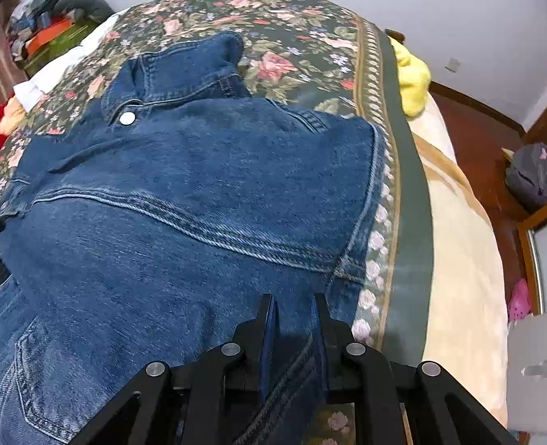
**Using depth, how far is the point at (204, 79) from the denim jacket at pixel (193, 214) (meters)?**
0.163

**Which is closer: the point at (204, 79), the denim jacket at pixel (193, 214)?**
denim jacket at pixel (193, 214)

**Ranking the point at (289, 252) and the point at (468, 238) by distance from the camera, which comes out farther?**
point at (468, 238)

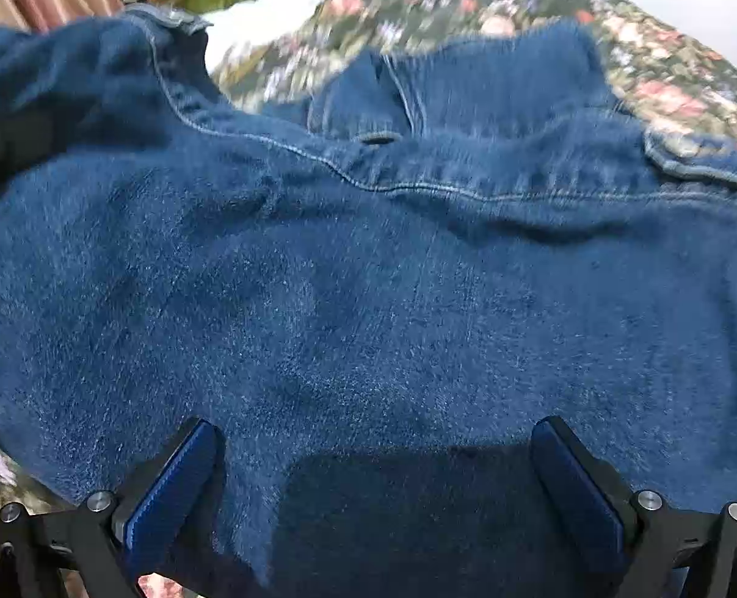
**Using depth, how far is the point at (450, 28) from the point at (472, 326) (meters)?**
0.359

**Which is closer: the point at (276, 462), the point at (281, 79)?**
point at (276, 462)

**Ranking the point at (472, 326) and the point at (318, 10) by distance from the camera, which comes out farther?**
point at (318, 10)

